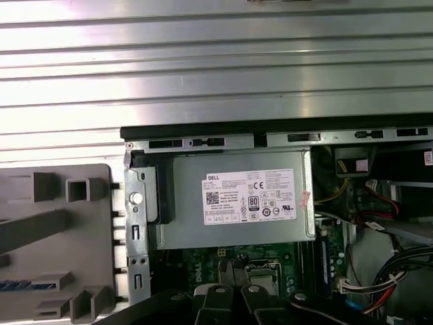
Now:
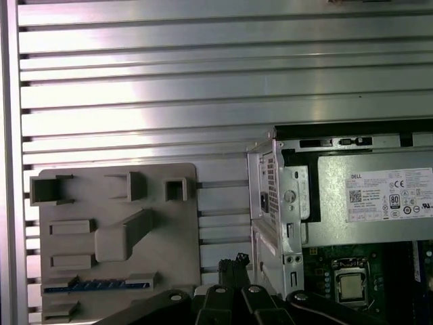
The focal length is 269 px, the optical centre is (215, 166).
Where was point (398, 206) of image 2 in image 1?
[257, 208]
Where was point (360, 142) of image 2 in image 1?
[212, 143]
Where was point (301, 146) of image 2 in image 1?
[150, 147]
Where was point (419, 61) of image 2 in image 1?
[337, 61]
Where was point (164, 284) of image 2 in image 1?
[75, 284]
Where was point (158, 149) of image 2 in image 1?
[73, 150]
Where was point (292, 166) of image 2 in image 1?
[139, 168]
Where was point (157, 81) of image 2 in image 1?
[72, 82]
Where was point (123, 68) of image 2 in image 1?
[39, 69]
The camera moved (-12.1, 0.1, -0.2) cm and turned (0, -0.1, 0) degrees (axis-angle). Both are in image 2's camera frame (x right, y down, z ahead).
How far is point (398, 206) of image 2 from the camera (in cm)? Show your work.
Match in image 1: (257, 208)
Lens distortion: small
Corrected for the turn = (257, 208) rotated by (0, 0.1, 0) degrees = (257, 208)
Parallax in x = 257 − 398 = -141 px
Pixels from centre = 257 − 215 = 42 px
Depth = (focal length × move right − pixels from centre × move ahead) / parallax = (269 × (-12.1) − 42 × (-0.2)) / (-141) = (-3254.9 − (-8.4)) / (-141) = -3246.5 / (-141) = 23.0 cm
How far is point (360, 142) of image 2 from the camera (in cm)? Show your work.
Match in image 1: (212, 143)
Lens distortion: small
Corrected for the turn = (212, 143) rotated by (0, 0.1, 0) degrees = (212, 143)
Parallax in x = 212 − 360 = -148 px
Pixels from centre = 212 − 215 = -3 px
Depth = (focal length × move right − pixels from centre × move ahead) / parallax = (269 × (-12.1) − (-3) × (-0.2)) / (-148) = (-3254.9 − 0.6) / (-148) = -3255.5 / (-148) = 22.0 cm
